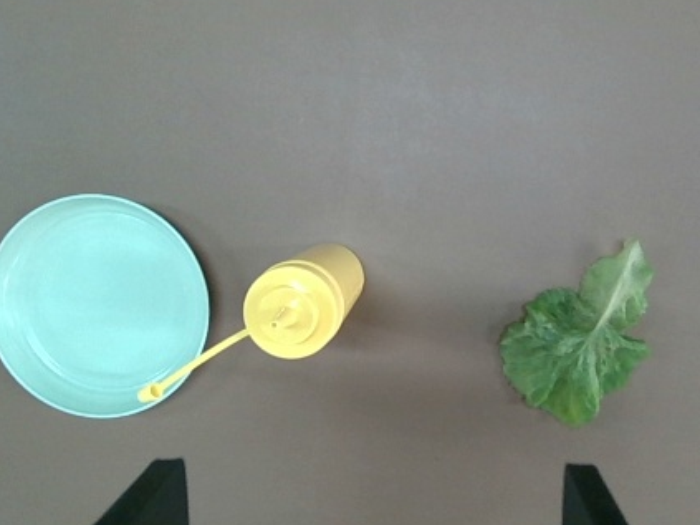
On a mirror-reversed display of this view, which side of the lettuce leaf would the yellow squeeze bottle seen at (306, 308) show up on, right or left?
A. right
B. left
A
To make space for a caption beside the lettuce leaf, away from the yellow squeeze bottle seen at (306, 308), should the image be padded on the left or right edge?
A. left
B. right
B
